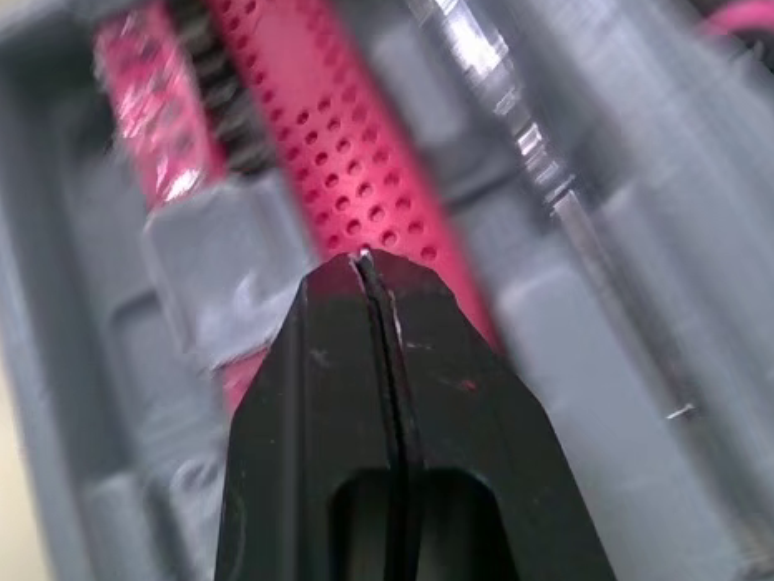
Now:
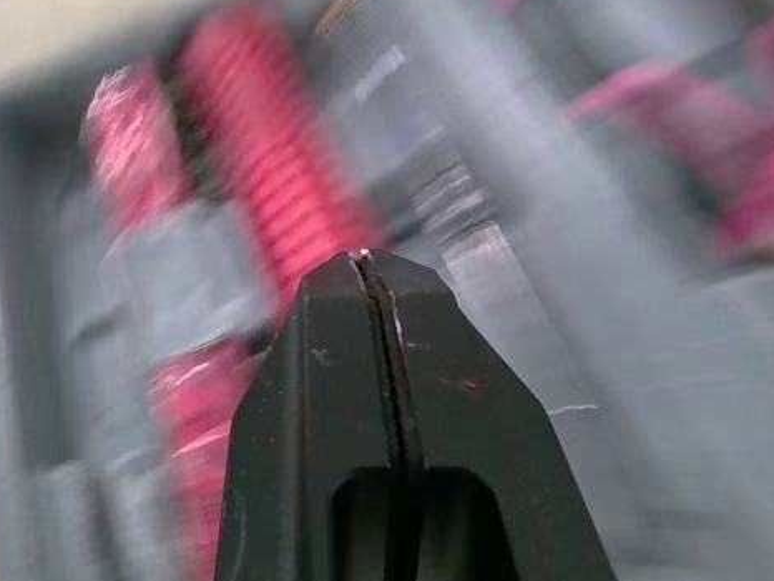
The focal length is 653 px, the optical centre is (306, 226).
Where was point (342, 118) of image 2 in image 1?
[392, 64]
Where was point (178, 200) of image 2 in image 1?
[208, 176]
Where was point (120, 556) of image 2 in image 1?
[186, 571]
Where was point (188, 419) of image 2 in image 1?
hidden
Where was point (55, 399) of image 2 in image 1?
[98, 403]
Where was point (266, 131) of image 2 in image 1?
[306, 89]
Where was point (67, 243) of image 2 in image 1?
[89, 222]
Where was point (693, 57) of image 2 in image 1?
out of view
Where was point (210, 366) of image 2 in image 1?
hidden
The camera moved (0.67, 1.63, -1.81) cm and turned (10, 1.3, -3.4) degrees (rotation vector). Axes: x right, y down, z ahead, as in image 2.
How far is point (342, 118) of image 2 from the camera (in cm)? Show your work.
In image 1: (392, 64)
Lens distortion: small
Corrected for the turn = (392, 64) rotated by (-10, -1.3, 3.4) degrees = (381, 186)
Parallax in y = 186 - 118 = 68 px
Pixels from centre = 186 - 226 = -40 px
Depth = (focal length * move down - pixels from centre * move ahead) / parallax = (653 * 1.63 - (-40) * (-1.81)) / 68 = (1064.39 - 72.4) / 68 = 991.99 / 68 = 14.6 cm
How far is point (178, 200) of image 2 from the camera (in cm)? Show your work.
In image 1: (208, 176)
Lens distortion: small
Corrected for the turn = (208, 176) rotated by (-10, -1.3, 3.4) degrees = (192, 284)
Parallax in y = 284 - 200 = 84 px
Pixels from centre = 284 - 226 = 58 px
Depth = (focal length * move down - pixels from centre * move ahead) / parallax = (653 * 1.63 - 58 * (-1.81)) / 84 = (1064.39 - (-104.98)) / 84 = 1169.37 / 84 = 13.9 cm
